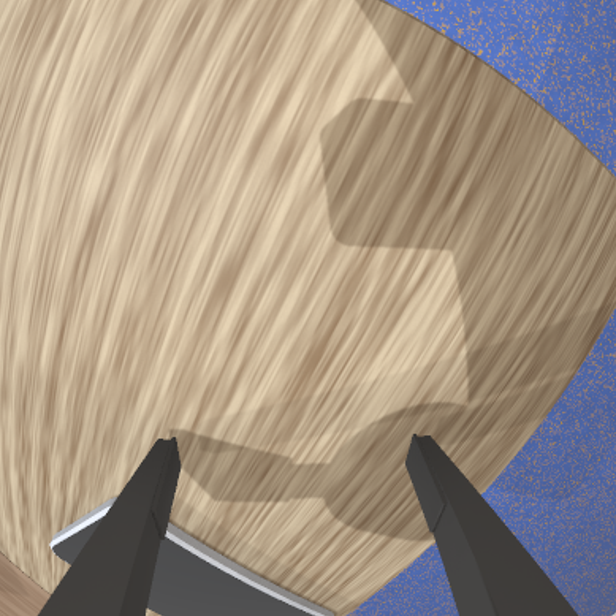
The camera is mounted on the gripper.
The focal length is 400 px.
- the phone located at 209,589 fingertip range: 10.4 cm
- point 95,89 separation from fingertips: 13.3 cm
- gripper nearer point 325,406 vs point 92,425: point 325,406
